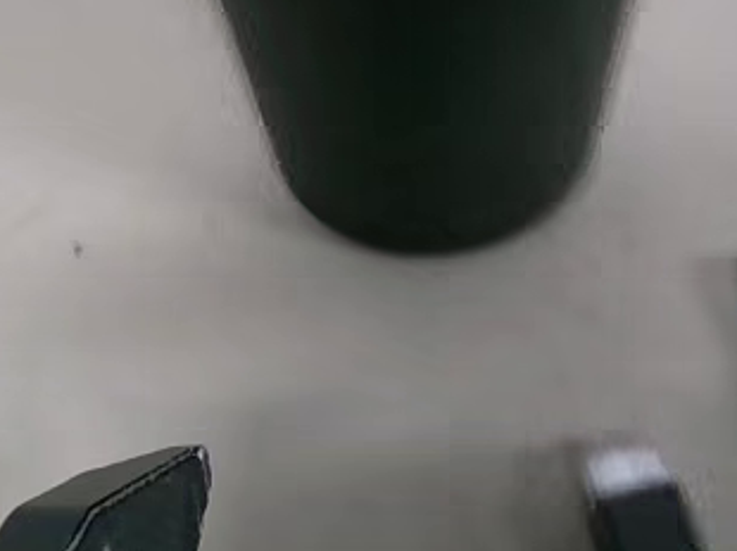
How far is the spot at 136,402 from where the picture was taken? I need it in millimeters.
roughly 146 mm
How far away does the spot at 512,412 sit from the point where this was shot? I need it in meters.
roughly 0.141 m
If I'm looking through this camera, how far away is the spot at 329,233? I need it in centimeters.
roughly 16.3 cm
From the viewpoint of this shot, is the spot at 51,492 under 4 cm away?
nope
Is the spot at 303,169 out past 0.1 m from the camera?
yep
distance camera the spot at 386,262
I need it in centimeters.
roughly 15.9 cm
